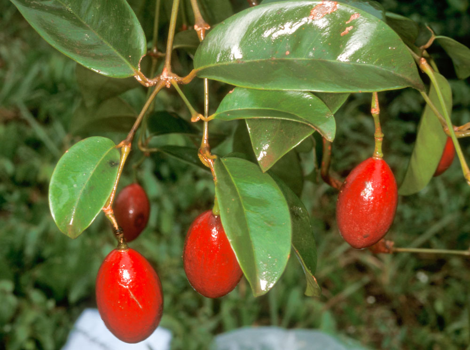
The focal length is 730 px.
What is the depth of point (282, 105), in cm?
17.8
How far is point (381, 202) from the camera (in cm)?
19.5
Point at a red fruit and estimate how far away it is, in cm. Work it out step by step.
Position in the image: (129, 295)
Opposite edges: (121, 250), (137, 342)
Span in the image = √((137 − 121)² + (342 − 250)²) = 93 px
Actual span ≈ 2.5 cm
Depth = focal length × actual span ÷ span in the image = 730 × 2.5 ÷ 93 = 19.6 cm
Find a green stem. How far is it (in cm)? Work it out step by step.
Position in the image: (377, 126)
Opposite edges: (374, 91), (379, 157)
Span in the image = √((379 − 374)² + (157 − 91)²) = 66 px
Actual span ≈ 1.8 cm
Depth = focal length × actual span ÷ span in the image = 730 × 1.8 ÷ 66 = 19.9 cm
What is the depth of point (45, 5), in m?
0.19
